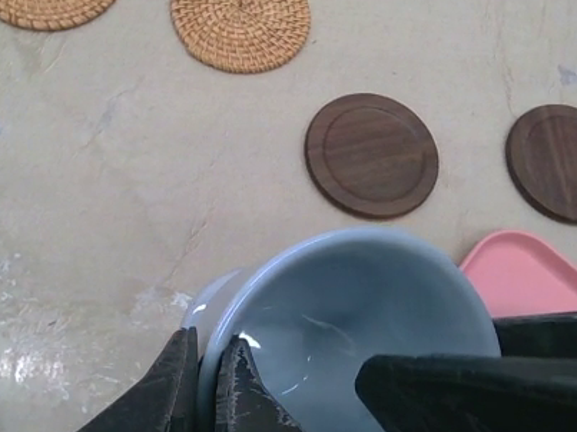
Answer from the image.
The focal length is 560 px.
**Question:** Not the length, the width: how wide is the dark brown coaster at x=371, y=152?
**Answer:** 0.089 m

